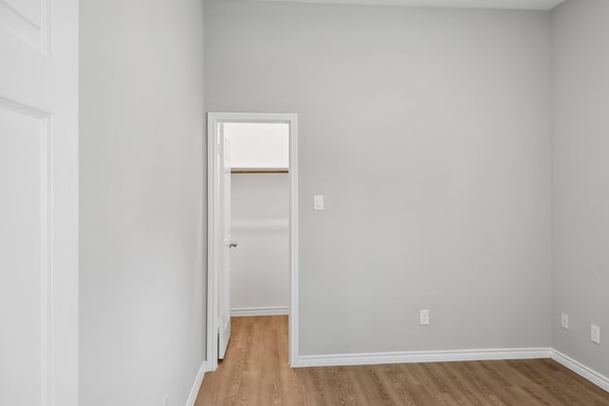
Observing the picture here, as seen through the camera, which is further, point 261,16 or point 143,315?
point 261,16

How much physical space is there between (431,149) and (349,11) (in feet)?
4.28

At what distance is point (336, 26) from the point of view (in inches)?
129

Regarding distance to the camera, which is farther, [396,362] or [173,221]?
[396,362]

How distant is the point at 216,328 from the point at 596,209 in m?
2.98

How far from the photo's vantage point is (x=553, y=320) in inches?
133

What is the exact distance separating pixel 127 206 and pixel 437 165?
2.59 m

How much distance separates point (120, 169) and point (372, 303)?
8.06 feet

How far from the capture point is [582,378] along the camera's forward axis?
2.98 meters

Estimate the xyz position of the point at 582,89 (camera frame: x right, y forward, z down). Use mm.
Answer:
(2108, 3043, -858)

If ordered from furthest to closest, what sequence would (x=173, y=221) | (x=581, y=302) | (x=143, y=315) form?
(x=581, y=302) > (x=173, y=221) > (x=143, y=315)

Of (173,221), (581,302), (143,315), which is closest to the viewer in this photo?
(143,315)

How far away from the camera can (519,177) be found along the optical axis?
338 centimetres

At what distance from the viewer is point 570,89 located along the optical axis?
3177 mm

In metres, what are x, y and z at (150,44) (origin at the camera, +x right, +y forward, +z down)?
(-0.65, 1.71, -0.67)

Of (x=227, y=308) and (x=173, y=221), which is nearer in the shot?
(x=173, y=221)

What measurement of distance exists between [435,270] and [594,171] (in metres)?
1.36

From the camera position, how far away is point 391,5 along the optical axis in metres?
3.31

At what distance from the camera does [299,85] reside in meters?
3.24

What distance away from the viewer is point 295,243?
320cm

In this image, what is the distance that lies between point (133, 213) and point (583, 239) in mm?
3156

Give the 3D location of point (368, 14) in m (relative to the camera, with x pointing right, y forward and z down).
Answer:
(0.52, 3.30, -1.54)

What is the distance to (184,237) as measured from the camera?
2.43 m
